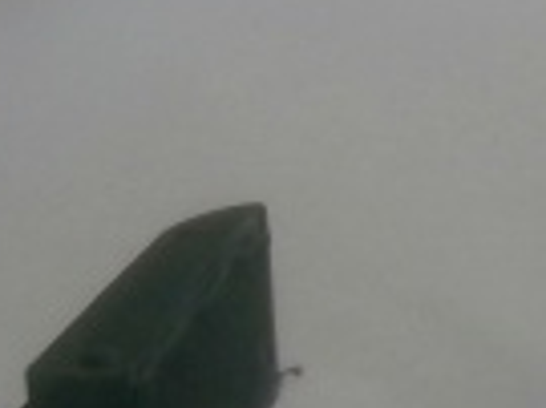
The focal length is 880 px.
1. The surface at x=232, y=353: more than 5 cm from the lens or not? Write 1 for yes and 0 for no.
1
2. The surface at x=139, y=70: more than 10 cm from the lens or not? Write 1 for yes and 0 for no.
1
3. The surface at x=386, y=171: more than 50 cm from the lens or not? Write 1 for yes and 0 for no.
0
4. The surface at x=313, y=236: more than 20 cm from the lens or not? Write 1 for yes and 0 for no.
1
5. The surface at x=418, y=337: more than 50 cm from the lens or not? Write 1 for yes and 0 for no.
0
